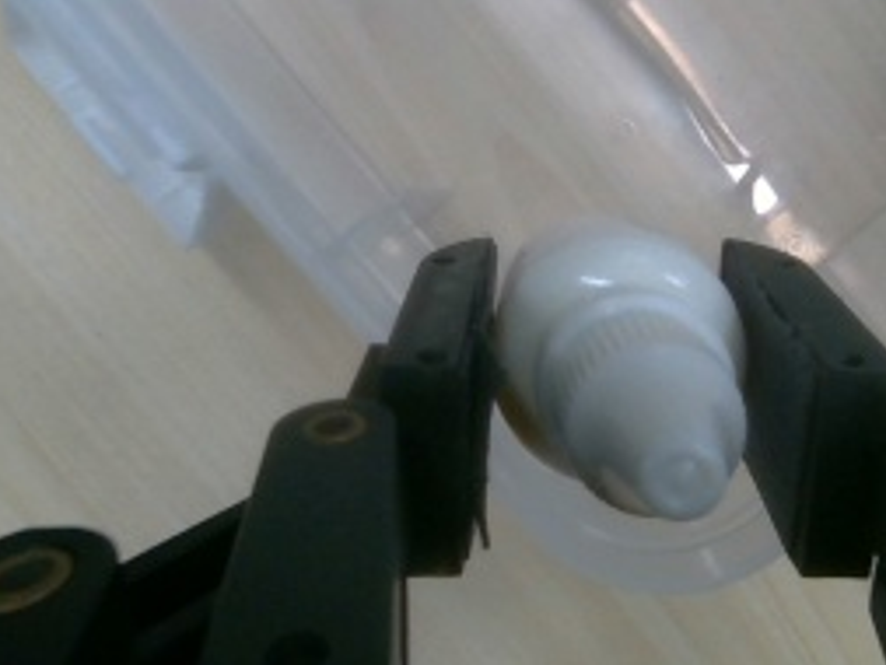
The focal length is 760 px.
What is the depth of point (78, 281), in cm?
24.3
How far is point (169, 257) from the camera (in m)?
0.243
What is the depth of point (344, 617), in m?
0.049
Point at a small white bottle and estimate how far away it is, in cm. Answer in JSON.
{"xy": [621, 327], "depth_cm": 7.9}
